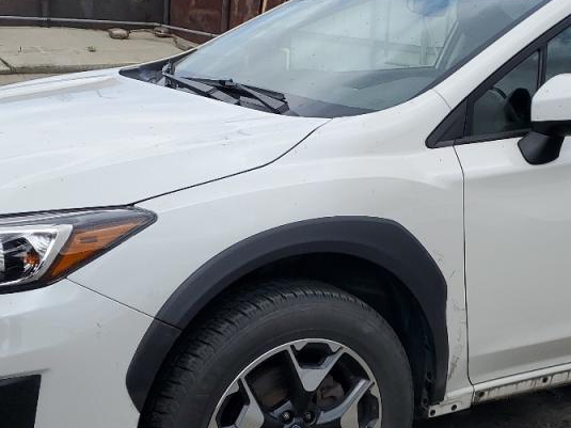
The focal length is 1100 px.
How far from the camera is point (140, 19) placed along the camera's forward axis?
65.4 ft

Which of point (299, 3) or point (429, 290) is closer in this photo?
point (429, 290)

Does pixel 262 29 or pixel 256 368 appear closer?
pixel 256 368

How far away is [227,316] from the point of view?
9.20 feet

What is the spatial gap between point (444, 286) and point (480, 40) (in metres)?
0.81

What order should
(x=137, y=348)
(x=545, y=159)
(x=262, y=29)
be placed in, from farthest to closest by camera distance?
1. (x=262, y=29)
2. (x=545, y=159)
3. (x=137, y=348)

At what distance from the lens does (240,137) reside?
9.86 feet

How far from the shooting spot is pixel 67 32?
19.0 metres

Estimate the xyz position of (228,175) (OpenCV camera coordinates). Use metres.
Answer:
(-0.14, -0.10, 2.85)

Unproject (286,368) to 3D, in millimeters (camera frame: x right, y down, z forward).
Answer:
(4, 407, 2902)

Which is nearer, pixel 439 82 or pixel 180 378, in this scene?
pixel 180 378

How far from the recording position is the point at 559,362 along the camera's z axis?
137 inches

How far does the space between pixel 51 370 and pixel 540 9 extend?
1855mm

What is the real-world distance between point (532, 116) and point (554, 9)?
0.46m

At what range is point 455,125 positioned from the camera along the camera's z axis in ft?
10.5

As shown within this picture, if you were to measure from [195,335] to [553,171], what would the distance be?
1.22m

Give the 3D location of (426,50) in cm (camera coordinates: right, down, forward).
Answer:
(45, -52, 352)

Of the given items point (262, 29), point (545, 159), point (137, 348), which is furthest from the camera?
point (262, 29)

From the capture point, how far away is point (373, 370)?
3.01 metres

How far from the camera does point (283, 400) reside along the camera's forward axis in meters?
2.93

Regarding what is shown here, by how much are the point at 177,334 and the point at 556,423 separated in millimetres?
1963

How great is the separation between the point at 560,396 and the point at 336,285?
65.2 inches

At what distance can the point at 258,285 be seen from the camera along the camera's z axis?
2917 millimetres
